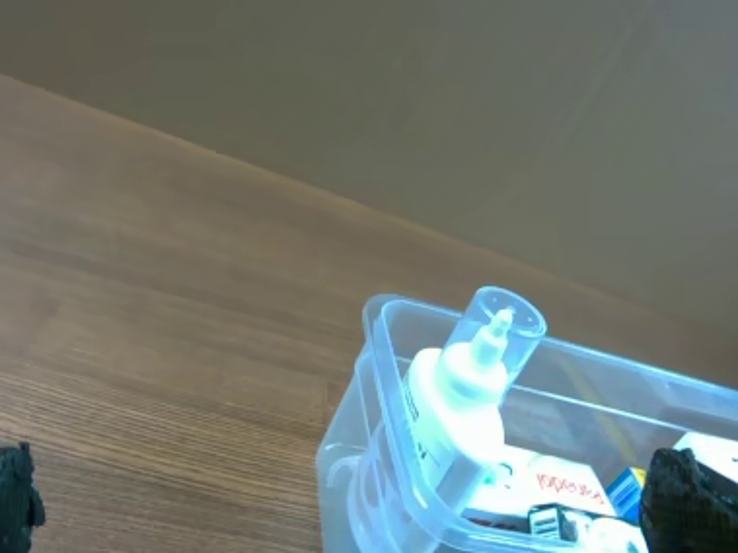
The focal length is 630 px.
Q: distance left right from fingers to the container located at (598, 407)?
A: Right 150mm
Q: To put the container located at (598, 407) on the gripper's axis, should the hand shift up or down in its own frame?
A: Down
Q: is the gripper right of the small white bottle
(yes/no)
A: No
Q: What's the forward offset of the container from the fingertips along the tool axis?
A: 221mm
